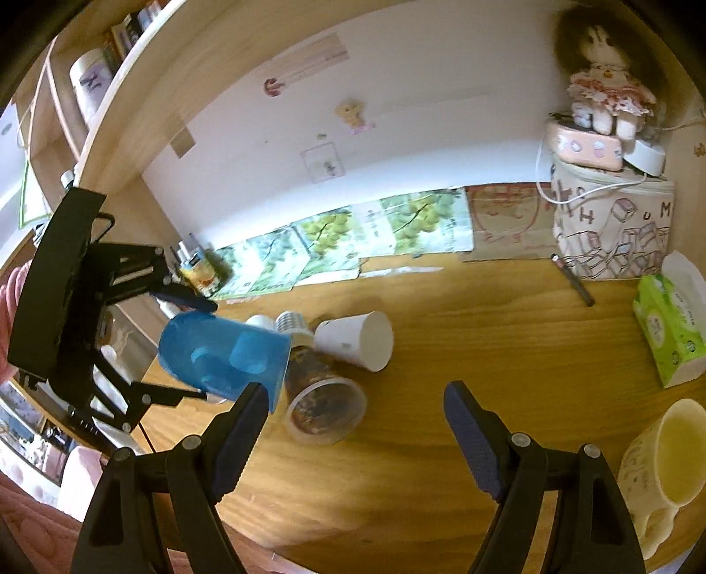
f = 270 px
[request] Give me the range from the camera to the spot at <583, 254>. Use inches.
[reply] Close to 10.7 in.
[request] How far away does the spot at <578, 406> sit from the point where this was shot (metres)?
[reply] Somewhere near 0.201 m.
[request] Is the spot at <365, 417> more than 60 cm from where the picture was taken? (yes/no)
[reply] no
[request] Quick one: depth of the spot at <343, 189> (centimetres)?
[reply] About 47.0 cm from the camera.
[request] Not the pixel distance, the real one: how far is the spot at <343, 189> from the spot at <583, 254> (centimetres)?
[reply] roughly 41.7 cm
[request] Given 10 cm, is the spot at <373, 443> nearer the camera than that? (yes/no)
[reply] no
